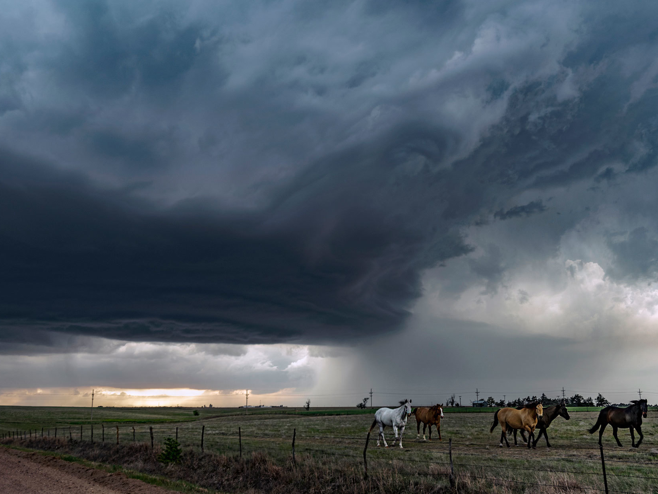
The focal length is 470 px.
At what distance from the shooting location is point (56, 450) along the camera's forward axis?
37.2 meters

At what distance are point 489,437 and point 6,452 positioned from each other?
36.9m

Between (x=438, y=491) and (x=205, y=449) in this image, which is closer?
(x=438, y=491)

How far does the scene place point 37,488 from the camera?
1889 centimetres

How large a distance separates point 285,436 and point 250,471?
23332mm

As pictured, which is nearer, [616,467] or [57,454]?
[616,467]

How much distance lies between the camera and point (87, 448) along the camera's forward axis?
34.6 m

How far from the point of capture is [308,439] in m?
38.1

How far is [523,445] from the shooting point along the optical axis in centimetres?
2960

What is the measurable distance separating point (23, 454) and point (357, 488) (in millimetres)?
29191

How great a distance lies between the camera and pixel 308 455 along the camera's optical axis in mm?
22904

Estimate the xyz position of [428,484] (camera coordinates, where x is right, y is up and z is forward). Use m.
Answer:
(3.31, -7.95, 15.76)

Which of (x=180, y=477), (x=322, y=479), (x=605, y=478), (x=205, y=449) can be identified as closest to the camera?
(x=605, y=478)

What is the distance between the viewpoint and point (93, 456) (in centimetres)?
3048

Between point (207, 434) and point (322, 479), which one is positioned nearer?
point (322, 479)

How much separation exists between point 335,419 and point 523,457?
60087 millimetres

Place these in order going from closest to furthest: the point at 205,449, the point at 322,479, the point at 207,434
the point at 322,479 → the point at 205,449 → the point at 207,434

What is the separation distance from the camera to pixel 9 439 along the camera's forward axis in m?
49.3

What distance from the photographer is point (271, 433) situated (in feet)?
157

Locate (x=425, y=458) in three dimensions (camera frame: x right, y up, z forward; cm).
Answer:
(468, -1032, 2293)

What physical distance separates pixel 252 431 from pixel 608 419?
3575cm

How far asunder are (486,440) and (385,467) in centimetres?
1703

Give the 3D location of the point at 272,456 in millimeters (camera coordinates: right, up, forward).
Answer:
(-3036, -11235, 24912)
